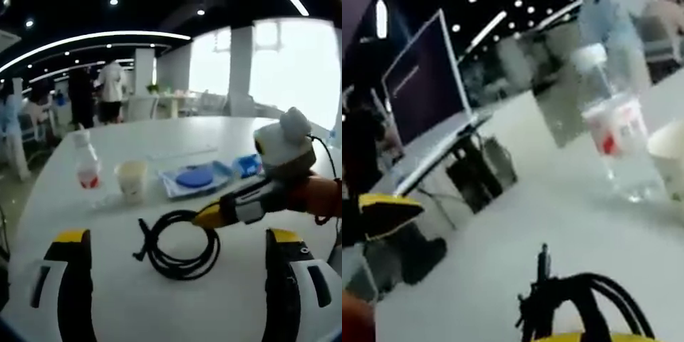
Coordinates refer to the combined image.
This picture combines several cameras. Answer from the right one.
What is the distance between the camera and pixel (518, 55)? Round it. about 196 in
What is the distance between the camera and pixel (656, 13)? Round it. about 82 in
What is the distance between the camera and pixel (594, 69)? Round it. about 10 in
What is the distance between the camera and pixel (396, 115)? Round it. about 29 in
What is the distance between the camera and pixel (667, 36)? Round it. about 84 in
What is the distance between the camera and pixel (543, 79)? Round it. about 203 in
